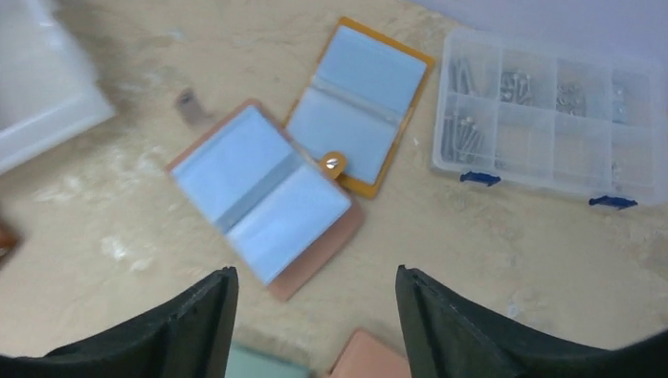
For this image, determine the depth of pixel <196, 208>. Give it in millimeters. I'd say 363 millimeters.
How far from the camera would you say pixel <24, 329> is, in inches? About 13 inches from the camera.
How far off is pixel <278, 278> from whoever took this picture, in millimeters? Close to 349 millimeters.
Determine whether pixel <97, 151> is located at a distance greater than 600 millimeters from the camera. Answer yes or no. no
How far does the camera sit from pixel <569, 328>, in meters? Roughly 0.37 meters.
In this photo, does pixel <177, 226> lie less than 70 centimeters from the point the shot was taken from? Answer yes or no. yes
